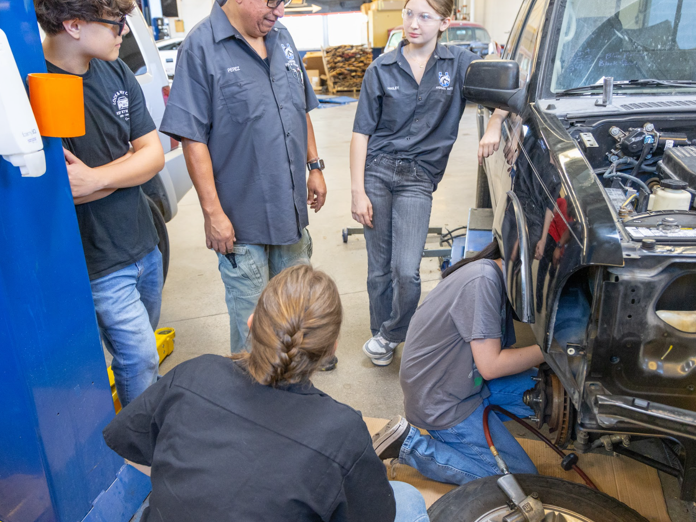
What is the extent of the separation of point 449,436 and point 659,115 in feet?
4.92

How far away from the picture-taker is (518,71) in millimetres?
2445

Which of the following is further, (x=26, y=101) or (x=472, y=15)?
(x=472, y=15)

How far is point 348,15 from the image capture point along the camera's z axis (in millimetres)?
17742

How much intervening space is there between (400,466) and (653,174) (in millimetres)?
1609

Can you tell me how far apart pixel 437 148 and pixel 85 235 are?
1.72 metres

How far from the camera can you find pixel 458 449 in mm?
2329

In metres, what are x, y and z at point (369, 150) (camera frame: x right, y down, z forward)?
(0.11, -0.57, 3.10)

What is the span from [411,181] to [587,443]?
1551mm

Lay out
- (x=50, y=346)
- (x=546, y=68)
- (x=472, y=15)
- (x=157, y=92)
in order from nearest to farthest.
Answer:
(x=50, y=346) → (x=546, y=68) → (x=157, y=92) → (x=472, y=15)

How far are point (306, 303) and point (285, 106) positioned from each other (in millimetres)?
1395

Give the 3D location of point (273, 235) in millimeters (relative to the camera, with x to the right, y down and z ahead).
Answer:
(-324, -111, 2600)

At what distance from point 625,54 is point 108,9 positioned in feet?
7.16

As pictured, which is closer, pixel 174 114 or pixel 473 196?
pixel 174 114

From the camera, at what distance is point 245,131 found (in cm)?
246

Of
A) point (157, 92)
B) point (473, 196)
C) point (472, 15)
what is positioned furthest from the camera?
point (472, 15)

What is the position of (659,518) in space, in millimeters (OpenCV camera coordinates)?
(1120, 927, 2170)

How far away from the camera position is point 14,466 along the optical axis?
5.83 feet

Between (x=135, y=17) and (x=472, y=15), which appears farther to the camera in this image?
(x=472, y=15)

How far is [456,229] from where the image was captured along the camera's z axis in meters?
4.78

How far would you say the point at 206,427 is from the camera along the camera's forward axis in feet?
4.28

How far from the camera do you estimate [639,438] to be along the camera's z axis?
186cm

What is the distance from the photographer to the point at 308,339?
4.45ft
